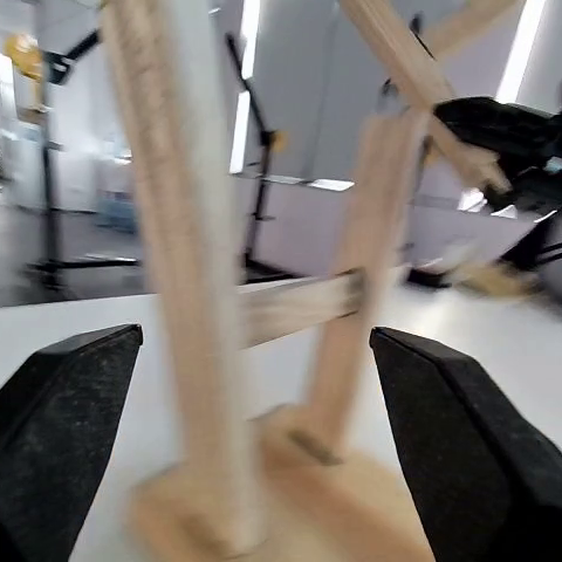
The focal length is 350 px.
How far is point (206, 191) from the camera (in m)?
0.11
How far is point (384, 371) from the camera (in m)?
0.09
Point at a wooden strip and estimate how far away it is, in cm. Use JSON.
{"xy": [390, 143], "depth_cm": 19.8}
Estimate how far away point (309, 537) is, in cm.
18.4
